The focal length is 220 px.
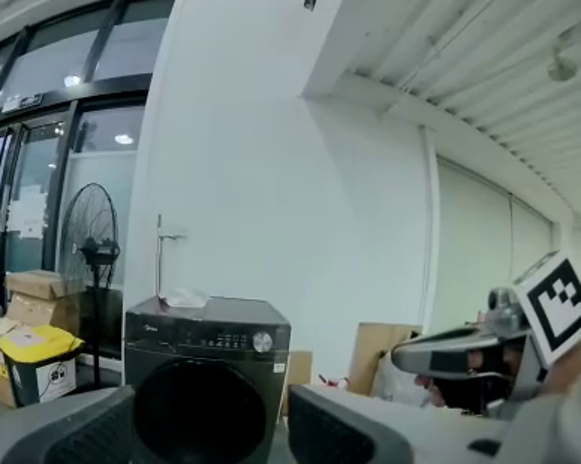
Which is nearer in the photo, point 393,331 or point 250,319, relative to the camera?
point 250,319

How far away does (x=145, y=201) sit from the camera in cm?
133.0

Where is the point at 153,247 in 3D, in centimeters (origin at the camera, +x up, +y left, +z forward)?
(-7.8, 88.3, 129.2)

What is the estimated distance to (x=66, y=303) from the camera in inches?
40.01

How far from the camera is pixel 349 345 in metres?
1.600

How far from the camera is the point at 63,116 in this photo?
1483 millimetres

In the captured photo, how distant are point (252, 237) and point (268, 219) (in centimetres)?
16.8

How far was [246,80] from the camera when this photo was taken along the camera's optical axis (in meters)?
1.705

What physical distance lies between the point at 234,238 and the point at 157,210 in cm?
56.5

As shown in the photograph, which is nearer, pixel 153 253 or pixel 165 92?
pixel 153 253

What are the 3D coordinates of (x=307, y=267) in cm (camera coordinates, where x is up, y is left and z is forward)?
(-23.8, -12.2, 158.4)

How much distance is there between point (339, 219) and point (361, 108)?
3.364 feet

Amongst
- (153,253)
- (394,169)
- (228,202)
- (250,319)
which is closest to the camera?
(250,319)

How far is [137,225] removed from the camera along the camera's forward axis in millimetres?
1285

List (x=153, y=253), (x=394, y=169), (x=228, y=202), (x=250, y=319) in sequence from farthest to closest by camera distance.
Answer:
(x=394, y=169) > (x=228, y=202) > (x=153, y=253) > (x=250, y=319)

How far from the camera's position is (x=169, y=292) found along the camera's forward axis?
0.789 metres

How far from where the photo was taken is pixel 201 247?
1.405 meters

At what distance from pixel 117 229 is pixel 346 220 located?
1.820 m

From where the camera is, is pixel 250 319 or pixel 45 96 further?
pixel 45 96

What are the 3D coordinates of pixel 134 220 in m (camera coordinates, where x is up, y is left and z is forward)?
(0.116, 1.027, 1.284)

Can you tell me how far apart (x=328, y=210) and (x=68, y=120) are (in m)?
2.542

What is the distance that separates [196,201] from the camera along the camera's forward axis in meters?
1.446

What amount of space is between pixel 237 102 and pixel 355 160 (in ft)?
3.245
